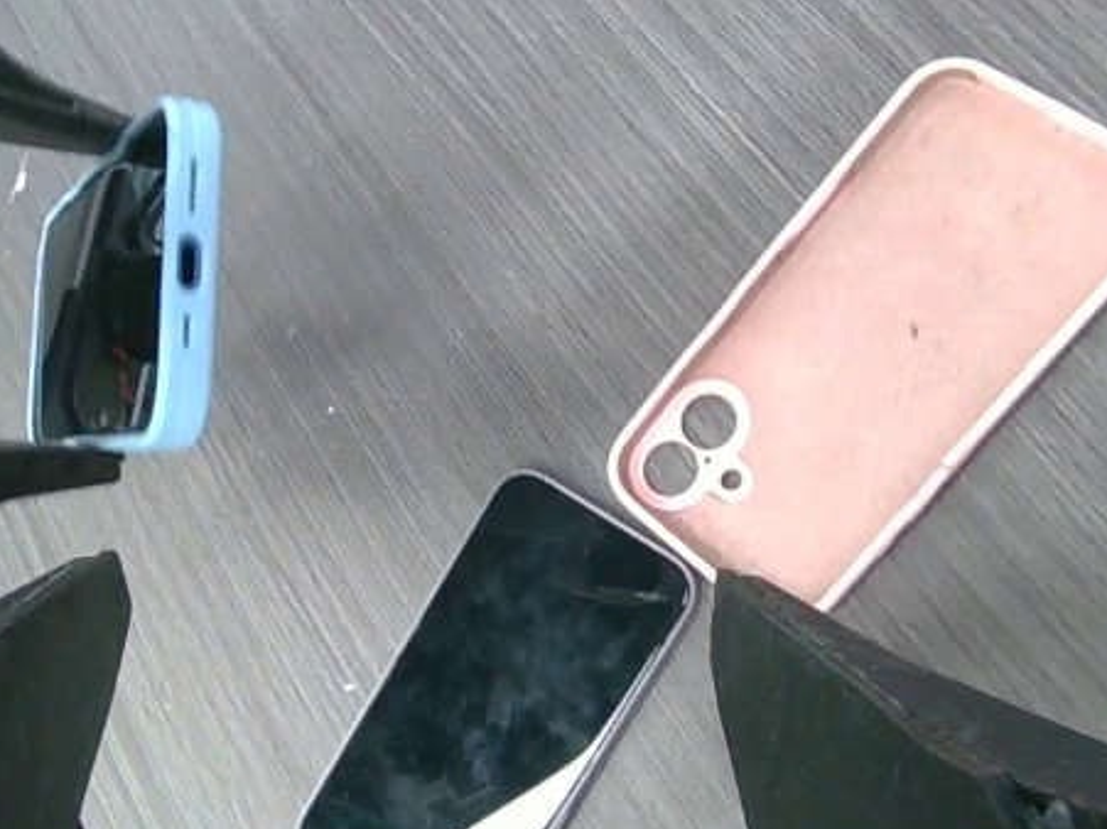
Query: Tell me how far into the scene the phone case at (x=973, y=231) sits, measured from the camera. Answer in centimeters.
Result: approx. 28.2 cm
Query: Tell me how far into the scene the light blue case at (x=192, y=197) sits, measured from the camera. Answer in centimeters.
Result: approx. 21.8 cm
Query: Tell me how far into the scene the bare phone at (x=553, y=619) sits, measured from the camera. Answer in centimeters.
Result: approx. 31.8 cm
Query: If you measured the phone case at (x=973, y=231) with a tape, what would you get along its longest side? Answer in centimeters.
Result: approx. 15.3 cm
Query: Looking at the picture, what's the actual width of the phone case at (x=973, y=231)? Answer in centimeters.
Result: approx. 7.6 cm
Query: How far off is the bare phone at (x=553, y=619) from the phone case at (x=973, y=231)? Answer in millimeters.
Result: approx. 158 mm
